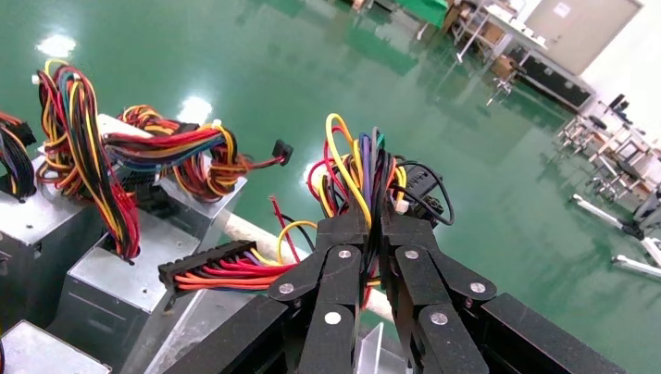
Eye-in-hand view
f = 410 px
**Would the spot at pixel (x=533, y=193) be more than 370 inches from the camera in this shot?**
Nope.

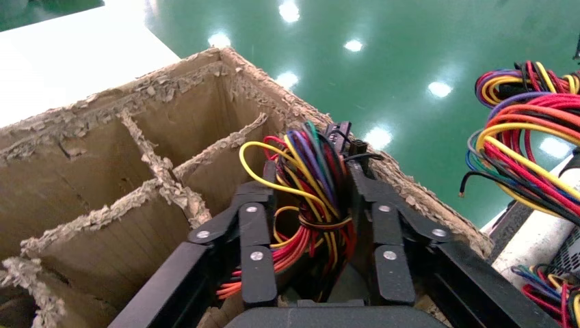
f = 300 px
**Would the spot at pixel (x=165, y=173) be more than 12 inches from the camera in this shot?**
Nope.

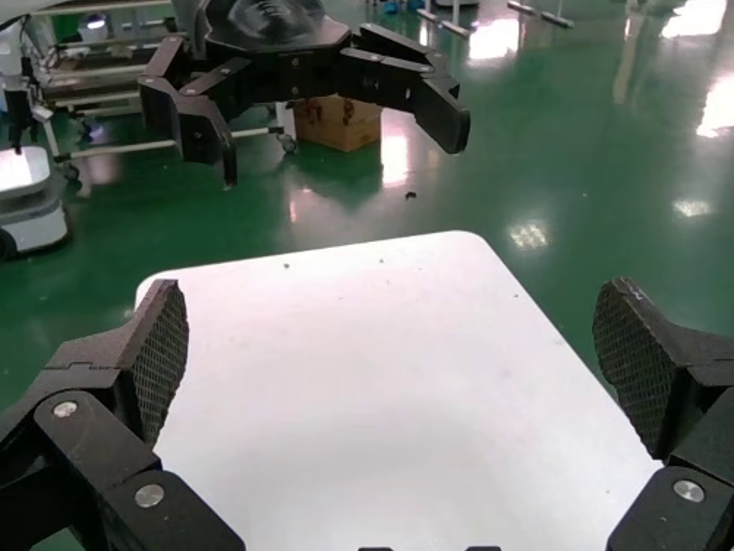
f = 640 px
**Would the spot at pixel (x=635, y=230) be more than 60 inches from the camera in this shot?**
Yep.

